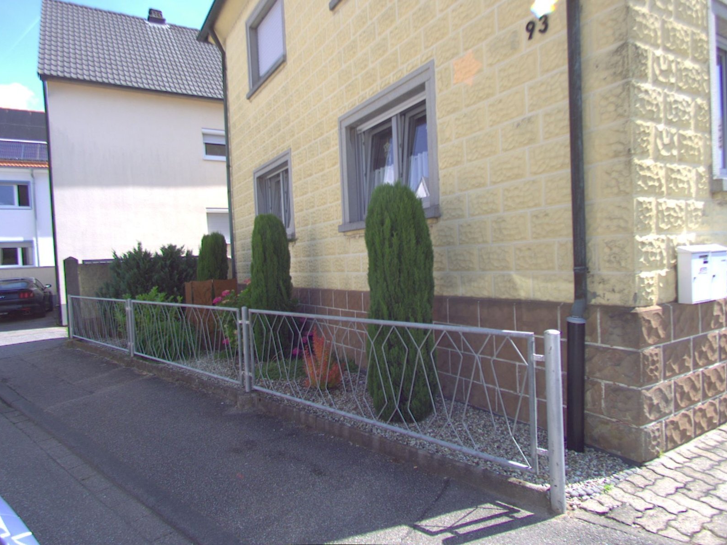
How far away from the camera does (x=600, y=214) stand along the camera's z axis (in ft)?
10.1

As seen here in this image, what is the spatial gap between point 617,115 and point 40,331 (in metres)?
13.2

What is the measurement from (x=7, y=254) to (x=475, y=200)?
2968 cm

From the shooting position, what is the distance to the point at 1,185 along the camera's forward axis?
21267 mm

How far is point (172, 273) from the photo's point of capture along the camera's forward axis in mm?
9318

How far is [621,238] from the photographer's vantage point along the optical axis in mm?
2979

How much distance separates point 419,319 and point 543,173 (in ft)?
4.76

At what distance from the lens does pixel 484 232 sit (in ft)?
13.0

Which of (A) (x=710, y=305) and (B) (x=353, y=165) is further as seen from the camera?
(B) (x=353, y=165)

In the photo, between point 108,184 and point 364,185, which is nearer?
point 364,185

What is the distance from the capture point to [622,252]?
2987 millimetres

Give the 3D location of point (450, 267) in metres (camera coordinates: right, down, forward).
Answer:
(0.81, -0.05, 4.28)

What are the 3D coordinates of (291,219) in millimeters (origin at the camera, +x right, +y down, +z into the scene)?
(-1186, -845, 7389)

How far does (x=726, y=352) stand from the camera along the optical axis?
337 centimetres

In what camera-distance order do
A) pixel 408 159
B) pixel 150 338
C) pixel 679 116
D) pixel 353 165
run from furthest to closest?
pixel 150 338, pixel 353 165, pixel 408 159, pixel 679 116

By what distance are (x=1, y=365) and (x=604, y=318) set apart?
9.15 m

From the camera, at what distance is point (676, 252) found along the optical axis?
3.10 m

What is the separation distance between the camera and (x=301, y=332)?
702 centimetres

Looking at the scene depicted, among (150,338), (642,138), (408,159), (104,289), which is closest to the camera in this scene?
(642,138)

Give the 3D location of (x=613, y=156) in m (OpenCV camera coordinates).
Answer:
(1.62, -0.73, 3.01)

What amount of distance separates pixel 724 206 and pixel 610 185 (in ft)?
3.74

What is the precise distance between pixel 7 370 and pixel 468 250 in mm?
7590

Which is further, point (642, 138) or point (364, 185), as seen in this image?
point (364, 185)
